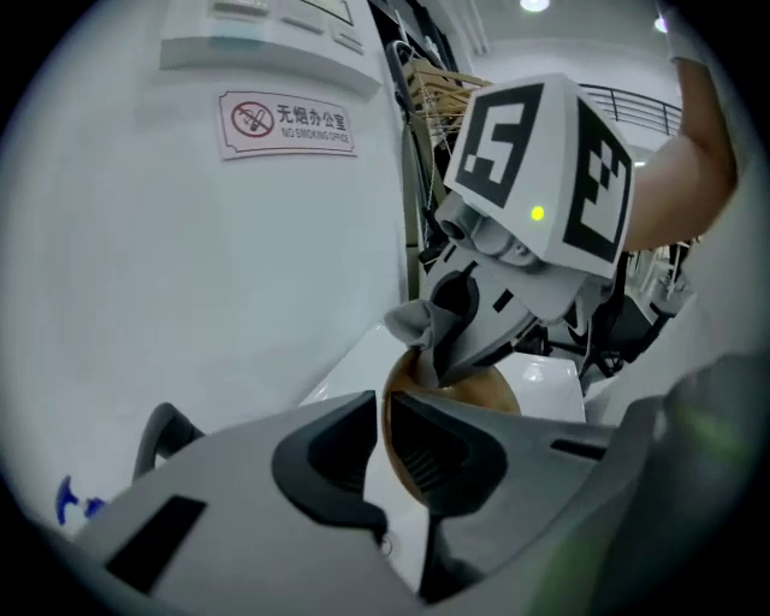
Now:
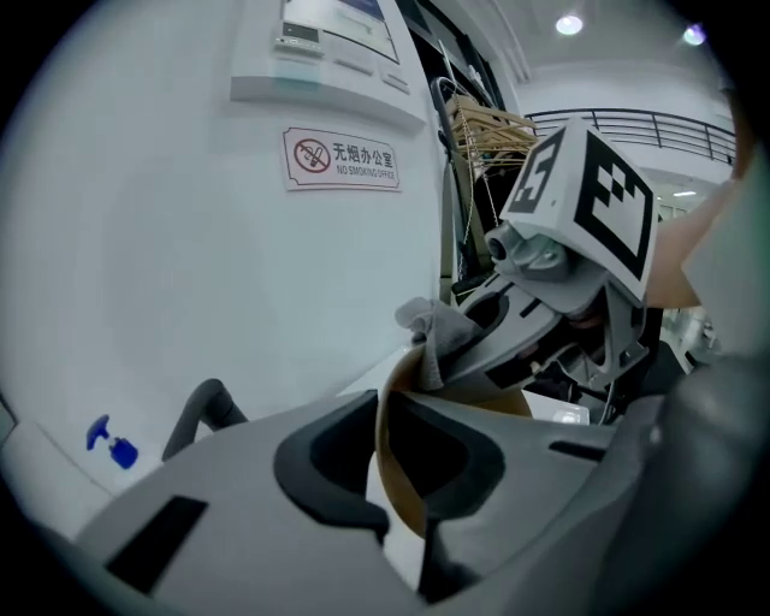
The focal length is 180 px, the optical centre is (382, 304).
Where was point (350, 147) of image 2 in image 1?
[297, 109]
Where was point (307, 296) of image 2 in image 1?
[259, 281]
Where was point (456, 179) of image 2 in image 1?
[415, 142]
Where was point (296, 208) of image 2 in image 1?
[236, 179]
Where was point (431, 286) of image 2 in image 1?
[397, 257]
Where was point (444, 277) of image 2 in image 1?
[410, 246]
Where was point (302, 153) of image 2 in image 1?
[241, 117]
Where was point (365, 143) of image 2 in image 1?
[314, 105]
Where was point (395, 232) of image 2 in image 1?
[353, 200]
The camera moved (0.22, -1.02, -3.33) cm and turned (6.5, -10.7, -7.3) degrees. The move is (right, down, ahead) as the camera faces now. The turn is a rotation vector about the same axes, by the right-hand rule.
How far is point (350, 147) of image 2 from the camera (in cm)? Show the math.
Same point in image 1: (297, 109)
Lens distortion: too large to triangulate
Depth by eye: about 28.2 cm
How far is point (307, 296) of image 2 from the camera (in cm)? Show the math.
Same point in image 1: (259, 281)
Lens distortion: too large to triangulate
Depth by eye: about 28.5 cm
